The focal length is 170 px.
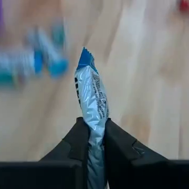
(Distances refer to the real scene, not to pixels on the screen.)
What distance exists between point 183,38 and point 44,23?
0.912ft

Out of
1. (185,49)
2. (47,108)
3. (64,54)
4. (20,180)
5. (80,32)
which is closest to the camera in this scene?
(20,180)

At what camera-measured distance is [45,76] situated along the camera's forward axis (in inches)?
9.91

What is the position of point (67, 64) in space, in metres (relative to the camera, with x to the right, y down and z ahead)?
(-0.042, -0.046, 0.265)

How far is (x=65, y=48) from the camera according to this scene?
0.28 meters

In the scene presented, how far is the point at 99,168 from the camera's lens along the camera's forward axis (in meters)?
0.09

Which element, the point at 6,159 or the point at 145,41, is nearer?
the point at 6,159

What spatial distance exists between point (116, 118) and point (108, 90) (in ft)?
0.15

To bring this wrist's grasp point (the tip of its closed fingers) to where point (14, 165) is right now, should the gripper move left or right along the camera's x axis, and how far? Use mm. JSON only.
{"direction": "left", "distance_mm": 16}

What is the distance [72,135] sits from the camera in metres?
0.08

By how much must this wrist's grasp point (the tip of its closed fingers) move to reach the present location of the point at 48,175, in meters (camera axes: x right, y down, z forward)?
(-0.009, -0.003, -0.075)

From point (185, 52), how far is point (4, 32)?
0.33m

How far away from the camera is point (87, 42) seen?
0.30 metres

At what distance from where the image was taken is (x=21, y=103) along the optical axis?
8.85 inches

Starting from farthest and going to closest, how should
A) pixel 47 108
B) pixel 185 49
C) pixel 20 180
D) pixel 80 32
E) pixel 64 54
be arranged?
1. pixel 185 49
2. pixel 80 32
3. pixel 64 54
4. pixel 47 108
5. pixel 20 180

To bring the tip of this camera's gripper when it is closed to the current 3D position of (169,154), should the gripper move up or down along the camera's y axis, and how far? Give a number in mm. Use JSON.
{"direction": "down", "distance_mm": 61}

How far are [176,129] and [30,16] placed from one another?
0.31 m

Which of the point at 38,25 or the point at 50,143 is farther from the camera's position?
the point at 38,25

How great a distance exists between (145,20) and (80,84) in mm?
320

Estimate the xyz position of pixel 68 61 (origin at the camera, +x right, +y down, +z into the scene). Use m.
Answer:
(-0.043, -0.053, 0.273)

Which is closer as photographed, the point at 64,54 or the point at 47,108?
the point at 47,108

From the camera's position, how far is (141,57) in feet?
1.02

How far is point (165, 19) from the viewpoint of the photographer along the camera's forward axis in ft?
1.24

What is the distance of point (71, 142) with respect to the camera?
71 millimetres

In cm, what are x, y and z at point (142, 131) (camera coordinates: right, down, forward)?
(6.7, 5.2, 24.5)

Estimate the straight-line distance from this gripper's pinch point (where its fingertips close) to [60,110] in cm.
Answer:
13.2
